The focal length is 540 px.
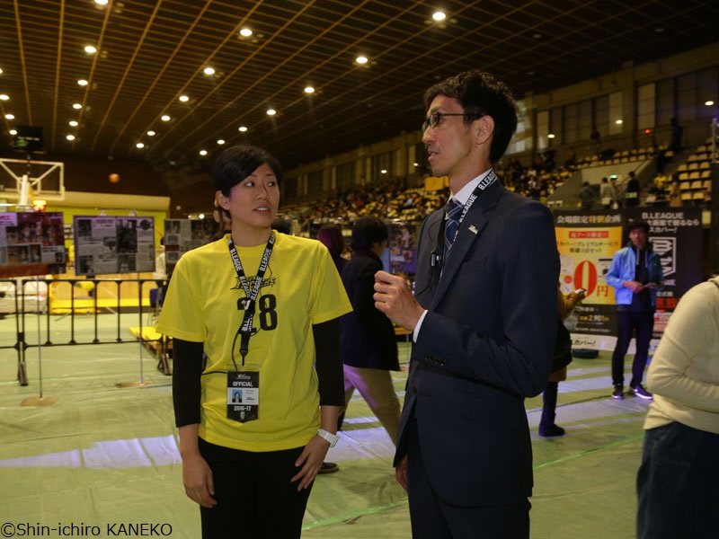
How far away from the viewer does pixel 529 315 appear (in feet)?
3.91

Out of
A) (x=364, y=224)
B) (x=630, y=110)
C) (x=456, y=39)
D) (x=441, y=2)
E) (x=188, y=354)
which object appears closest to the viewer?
(x=188, y=354)

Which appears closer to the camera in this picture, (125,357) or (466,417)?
(466,417)

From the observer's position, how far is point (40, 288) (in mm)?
13906

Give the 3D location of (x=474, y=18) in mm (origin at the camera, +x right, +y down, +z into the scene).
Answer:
(2448, -5325, 11406)

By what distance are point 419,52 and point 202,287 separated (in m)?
13.1

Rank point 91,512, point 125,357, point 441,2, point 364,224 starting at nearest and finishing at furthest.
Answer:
point 91,512, point 364,224, point 125,357, point 441,2

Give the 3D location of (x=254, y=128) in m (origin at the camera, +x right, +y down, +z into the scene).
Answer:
(-4.22, -5.67, 21.67)

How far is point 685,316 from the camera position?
1.73m

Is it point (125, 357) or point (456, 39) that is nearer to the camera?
point (125, 357)

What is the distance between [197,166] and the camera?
1232 inches

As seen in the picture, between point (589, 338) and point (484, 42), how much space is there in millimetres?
8613

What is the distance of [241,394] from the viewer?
1.62 metres

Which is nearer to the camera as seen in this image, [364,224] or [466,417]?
[466,417]

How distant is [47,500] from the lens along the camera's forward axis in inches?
126

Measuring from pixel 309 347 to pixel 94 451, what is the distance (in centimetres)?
315

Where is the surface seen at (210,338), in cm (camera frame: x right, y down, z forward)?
(-46, 21, 167)

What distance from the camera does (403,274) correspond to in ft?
28.2

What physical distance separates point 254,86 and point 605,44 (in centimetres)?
972

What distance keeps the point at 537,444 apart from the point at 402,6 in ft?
30.4

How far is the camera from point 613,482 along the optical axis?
3.60 m

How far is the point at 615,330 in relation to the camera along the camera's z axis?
266 inches

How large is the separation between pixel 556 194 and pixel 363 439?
42.9ft
